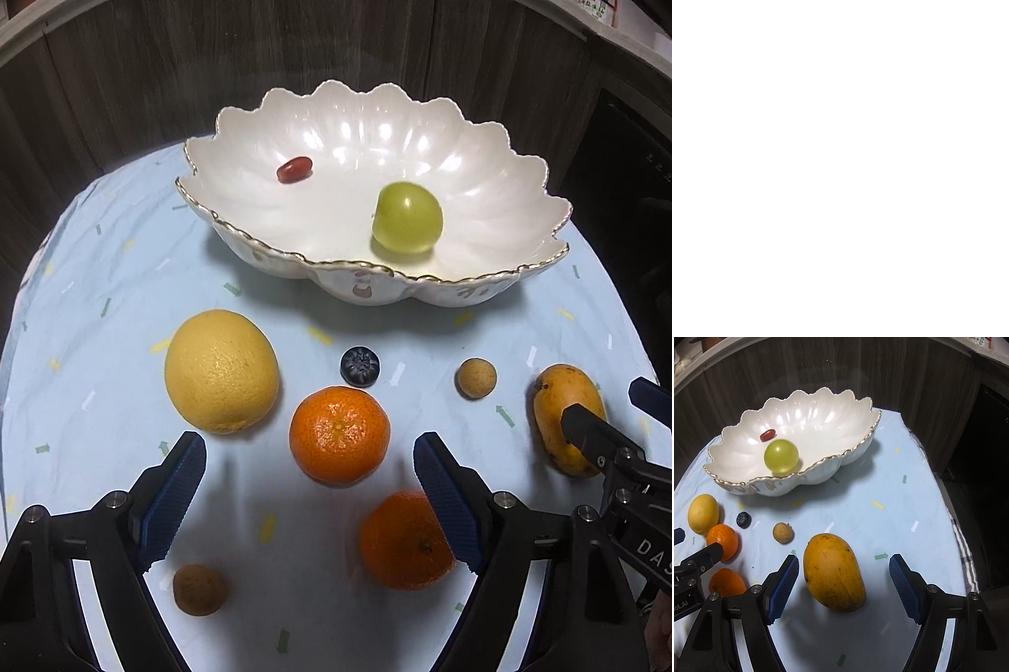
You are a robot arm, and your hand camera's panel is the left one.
Input: Estimate how far from the lens the tangerine at (340, 434) is. In millimetres, please.
Output: about 127mm
Input: Measure how far the yellow citrus at (221, 371) and the red fruit at (294, 169) are from each other. In millimetres, please.
Output: about 195mm
Input: The green fruit at (408, 218) farther than the yellow citrus at (221, 371) by, in millimetres?
Output: about 50mm
Input: how far away is the scalloped bowl at (262, 254) from the camera in this shot
In millimetres, please.
Output: about 138mm
